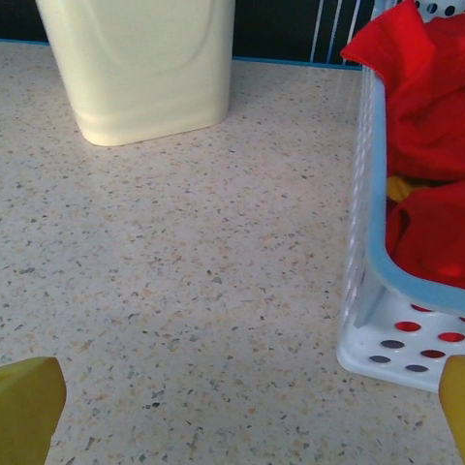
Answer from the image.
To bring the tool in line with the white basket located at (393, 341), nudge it right.
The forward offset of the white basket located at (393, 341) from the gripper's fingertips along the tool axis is 4 centimeters.
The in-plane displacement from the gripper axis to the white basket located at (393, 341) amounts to 5 centimeters to the right and 3 centimeters down.
